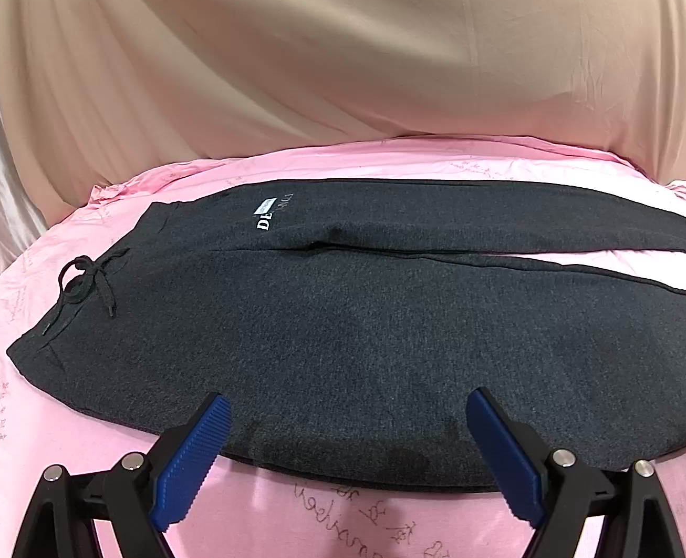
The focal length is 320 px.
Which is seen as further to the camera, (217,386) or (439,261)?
(439,261)

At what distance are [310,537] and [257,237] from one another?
0.212 metres

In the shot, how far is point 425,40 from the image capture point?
0.307 meters

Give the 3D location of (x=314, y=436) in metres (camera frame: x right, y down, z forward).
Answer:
(-0.013, 0.070, 0.134)

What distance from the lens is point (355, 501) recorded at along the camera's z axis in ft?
0.379

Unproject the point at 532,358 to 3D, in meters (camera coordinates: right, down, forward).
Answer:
(0.103, 0.042, 0.152)

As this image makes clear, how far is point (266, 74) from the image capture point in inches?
14.92

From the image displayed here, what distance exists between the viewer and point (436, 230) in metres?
0.238

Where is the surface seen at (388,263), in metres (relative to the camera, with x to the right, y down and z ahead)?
(0.032, -0.011, 0.226)

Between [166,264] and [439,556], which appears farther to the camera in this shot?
[166,264]

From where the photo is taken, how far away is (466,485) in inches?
4.27

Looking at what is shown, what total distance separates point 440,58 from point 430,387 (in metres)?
0.380

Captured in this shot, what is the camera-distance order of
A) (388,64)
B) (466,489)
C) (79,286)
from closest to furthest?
(466,489)
(79,286)
(388,64)

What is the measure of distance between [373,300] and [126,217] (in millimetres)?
475

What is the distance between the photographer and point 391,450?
0.124 m

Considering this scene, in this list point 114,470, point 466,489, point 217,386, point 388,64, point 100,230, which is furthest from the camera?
point 100,230

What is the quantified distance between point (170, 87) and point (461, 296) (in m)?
0.511

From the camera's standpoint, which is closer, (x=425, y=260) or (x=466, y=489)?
(x=466, y=489)

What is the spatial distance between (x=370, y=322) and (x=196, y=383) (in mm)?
106

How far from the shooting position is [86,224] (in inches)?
18.75

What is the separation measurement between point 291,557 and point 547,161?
1.828 feet

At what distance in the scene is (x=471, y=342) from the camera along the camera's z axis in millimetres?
165

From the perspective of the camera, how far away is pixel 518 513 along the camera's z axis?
0.059m
